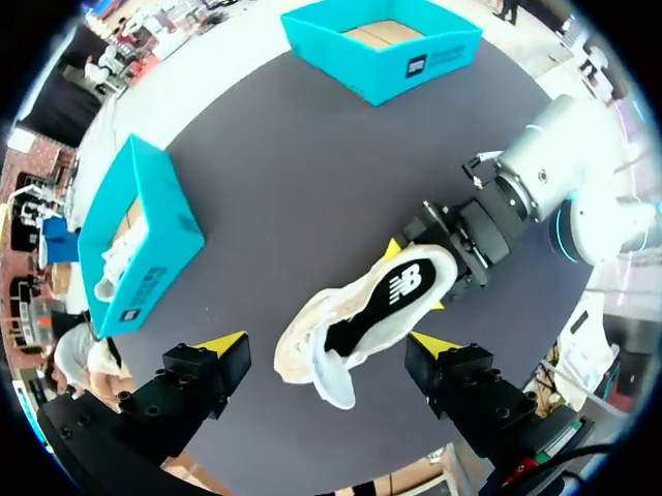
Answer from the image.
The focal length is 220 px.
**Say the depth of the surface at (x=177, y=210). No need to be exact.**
I'd say 33 centimetres.

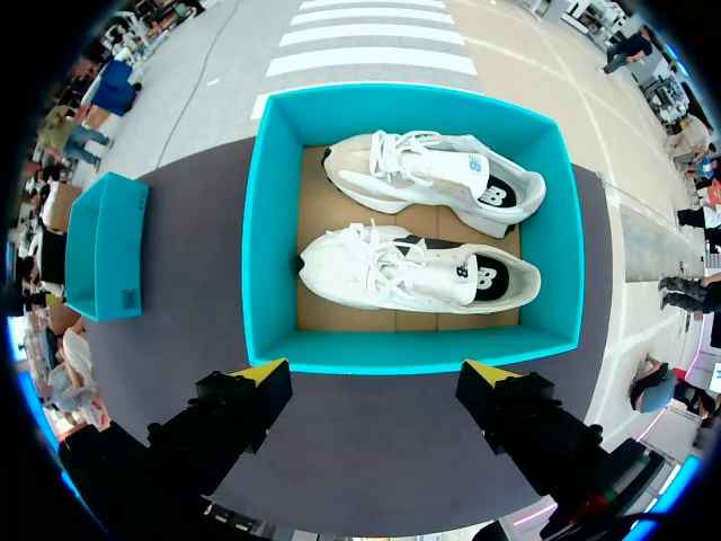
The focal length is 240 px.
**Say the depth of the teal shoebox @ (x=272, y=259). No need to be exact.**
I'd say 25 centimetres.

